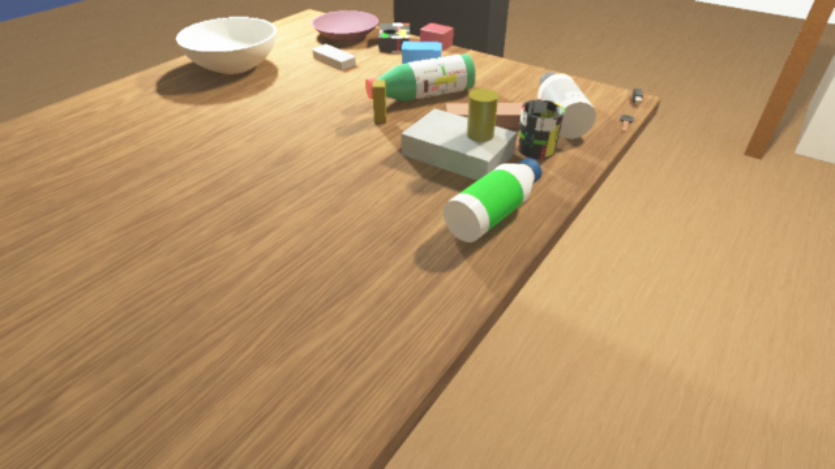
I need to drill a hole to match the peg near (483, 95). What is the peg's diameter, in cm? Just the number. 3.6
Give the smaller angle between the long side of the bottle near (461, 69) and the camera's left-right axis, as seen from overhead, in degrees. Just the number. 23
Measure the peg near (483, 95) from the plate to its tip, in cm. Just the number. 5.5
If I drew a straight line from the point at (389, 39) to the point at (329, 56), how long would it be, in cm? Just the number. 11.8
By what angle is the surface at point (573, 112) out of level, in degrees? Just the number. 89
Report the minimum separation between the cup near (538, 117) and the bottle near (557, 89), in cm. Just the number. 1.2
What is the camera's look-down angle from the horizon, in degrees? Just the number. 40
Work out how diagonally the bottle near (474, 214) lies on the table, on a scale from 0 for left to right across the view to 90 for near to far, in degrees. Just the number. 48
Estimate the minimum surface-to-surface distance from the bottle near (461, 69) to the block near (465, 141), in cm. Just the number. 7.6
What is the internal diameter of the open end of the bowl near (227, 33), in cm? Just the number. 15.3
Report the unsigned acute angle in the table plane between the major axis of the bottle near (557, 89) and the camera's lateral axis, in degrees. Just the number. 85
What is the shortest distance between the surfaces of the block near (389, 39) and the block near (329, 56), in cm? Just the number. 6.7
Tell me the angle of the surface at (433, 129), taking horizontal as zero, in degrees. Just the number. 0
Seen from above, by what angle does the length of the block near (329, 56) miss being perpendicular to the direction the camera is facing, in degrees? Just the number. 43
